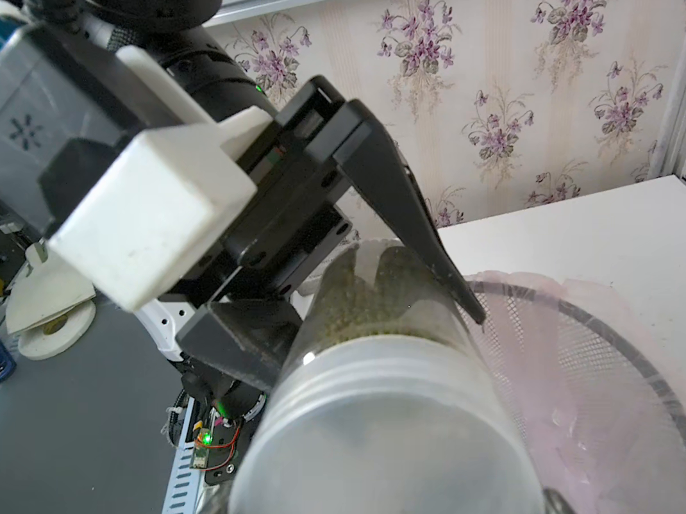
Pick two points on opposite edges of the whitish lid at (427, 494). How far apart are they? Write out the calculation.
Real span: about 6.0 cm
Opposite edges: (232, 490), (541, 497)
Span in the image = sqrt((541 - 232)^2 + (497 - 490)^2) = 309 px
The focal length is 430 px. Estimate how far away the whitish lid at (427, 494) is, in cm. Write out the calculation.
Depth = focal length * real span / span in the image = 430 * 6.0 / 309 = 8.3 cm
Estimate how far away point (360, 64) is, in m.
0.63
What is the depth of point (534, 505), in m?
0.08
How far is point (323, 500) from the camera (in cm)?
8.4
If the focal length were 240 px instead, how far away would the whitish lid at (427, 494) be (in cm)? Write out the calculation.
Depth = focal length * real span / span in the image = 240 * 6.0 / 309 = 4.7 cm
